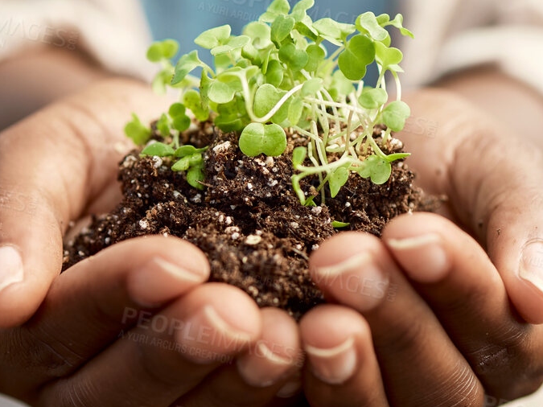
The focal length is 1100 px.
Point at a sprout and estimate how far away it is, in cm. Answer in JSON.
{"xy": [286, 95], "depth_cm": 29.6}
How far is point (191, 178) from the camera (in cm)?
30.7
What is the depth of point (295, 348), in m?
0.261
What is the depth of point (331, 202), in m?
0.316
